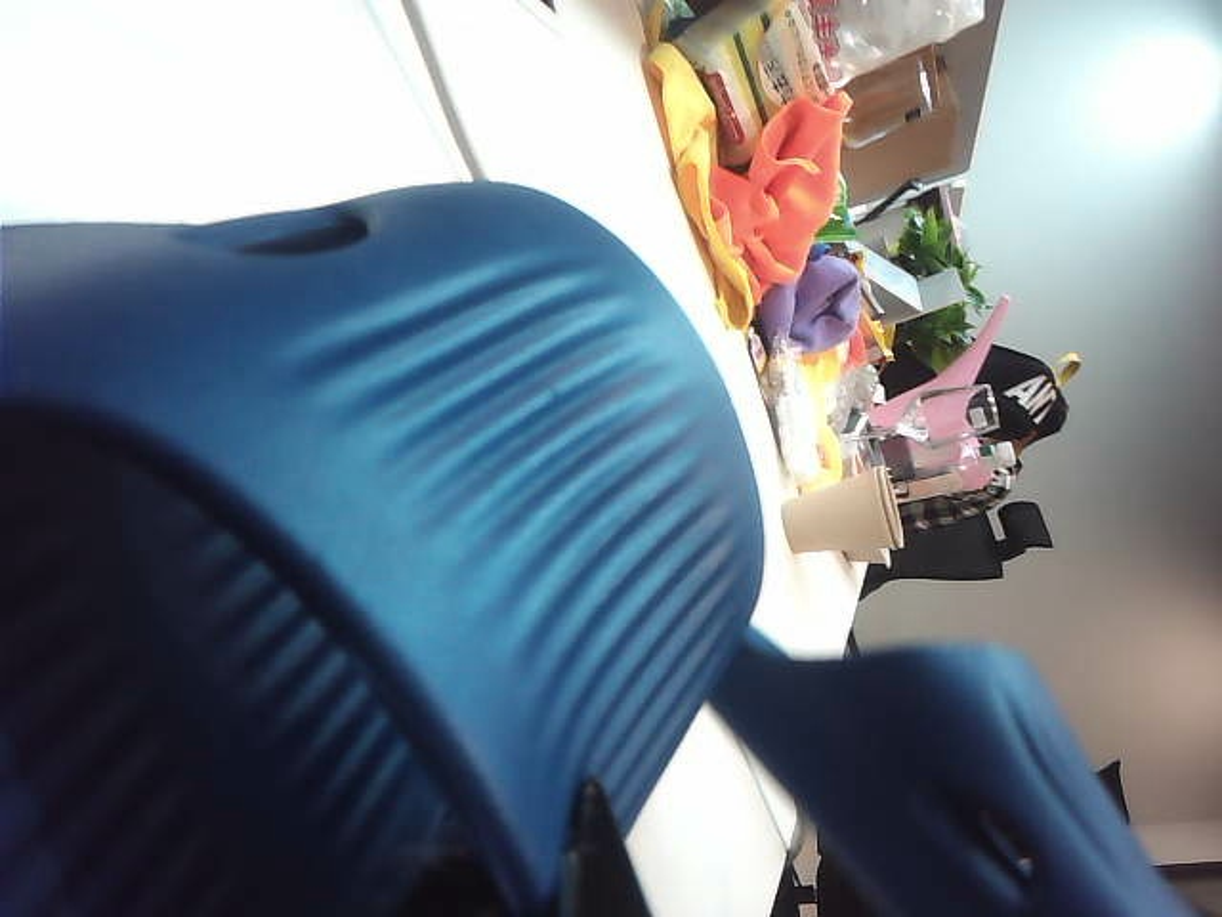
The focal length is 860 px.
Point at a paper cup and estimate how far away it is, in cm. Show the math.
Position in the image: (850, 514)
Opposite edges: (787, 531), (896, 504)
Size in pixels = √((896 - 787)² + (531 - 504)²) = 112 px
Real size ≈ 10.2 cm
Distance = focal length × real size / size in pixels = 860 × 10.2 / 112 = 78.3 cm
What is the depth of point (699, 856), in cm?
44.2
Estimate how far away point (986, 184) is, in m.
3.526
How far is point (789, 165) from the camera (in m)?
0.785
